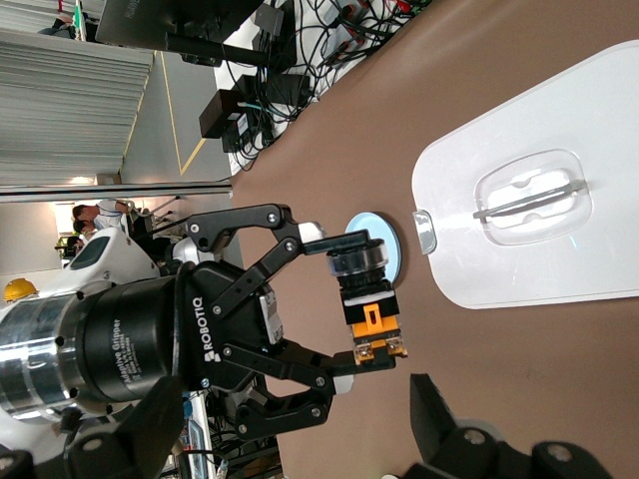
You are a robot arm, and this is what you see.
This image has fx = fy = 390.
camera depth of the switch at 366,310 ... 21.4 cm
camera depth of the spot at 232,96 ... 124.0 cm
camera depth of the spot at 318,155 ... 102.4 cm
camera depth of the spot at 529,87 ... 56.9 cm
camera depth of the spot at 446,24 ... 67.4 cm
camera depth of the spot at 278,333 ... 23.9 cm
